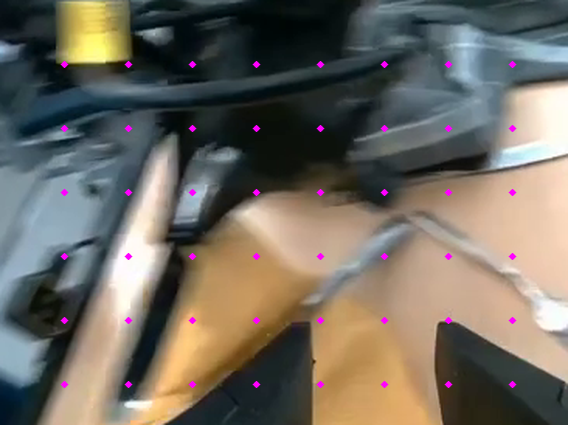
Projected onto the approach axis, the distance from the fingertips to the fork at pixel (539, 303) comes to 7.5 inches.
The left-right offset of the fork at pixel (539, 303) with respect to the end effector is 4.8 inches to the right.
